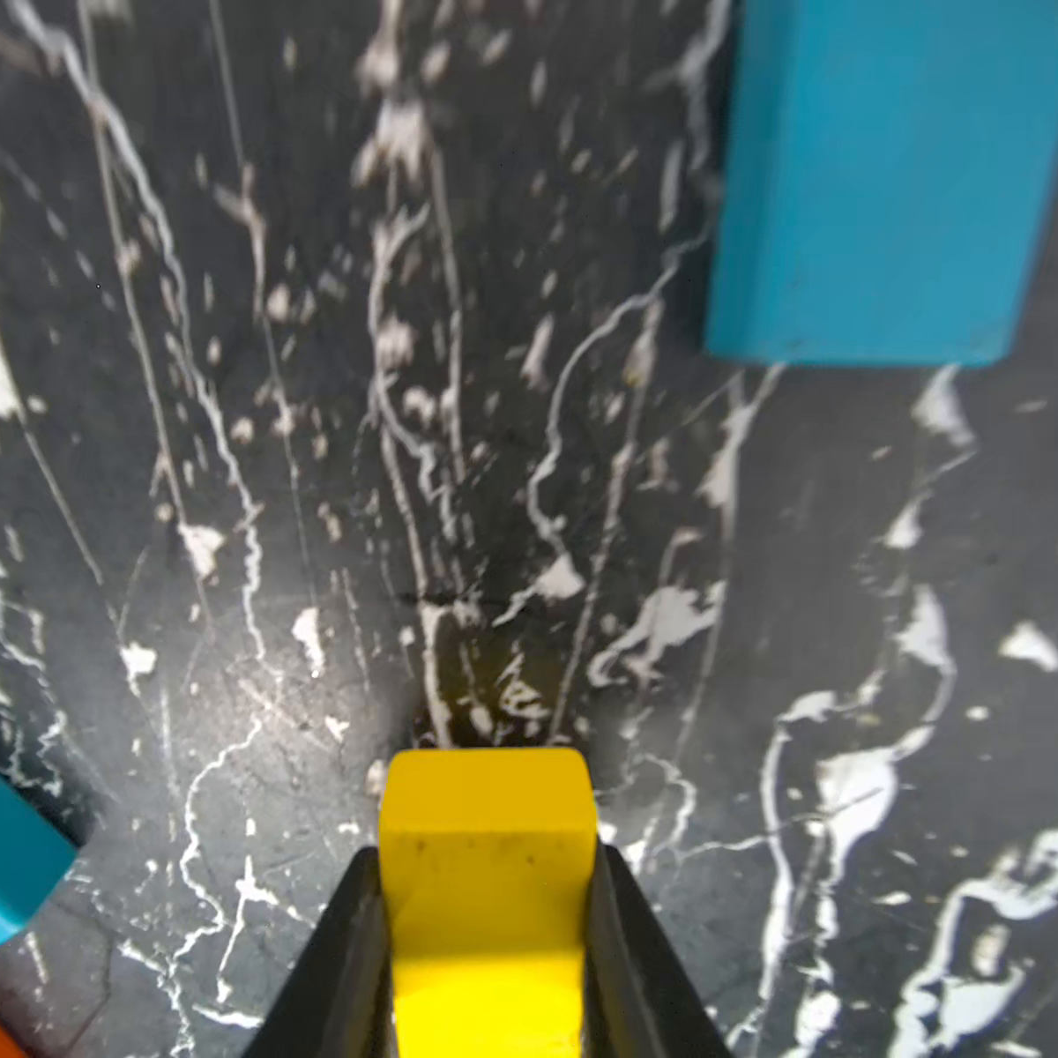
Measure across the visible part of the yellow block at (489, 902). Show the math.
Actual size ~ 2.8 cm
Opposite edges: (385, 902), (586, 902)
Apparent size = 586 - 385 = 201 px
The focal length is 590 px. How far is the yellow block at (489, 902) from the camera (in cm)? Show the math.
Distance from the camera = focal length * actual size / apparent size = 590 * 2.8 / 201 = 8.2 cm
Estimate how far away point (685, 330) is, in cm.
7.9
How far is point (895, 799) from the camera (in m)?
0.10
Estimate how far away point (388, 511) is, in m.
0.09
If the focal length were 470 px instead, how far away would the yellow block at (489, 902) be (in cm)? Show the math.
Distance from the camera = focal length * actual size / apparent size = 470 * 2.8 / 201 = 6.5 cm
